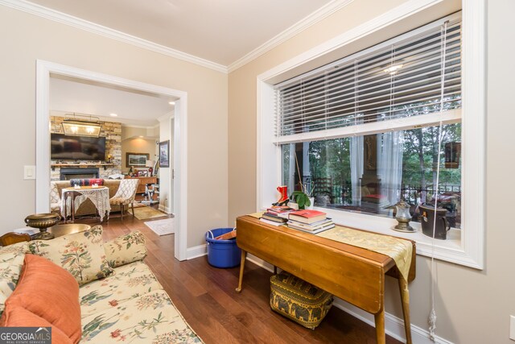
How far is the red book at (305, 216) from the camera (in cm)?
174.2
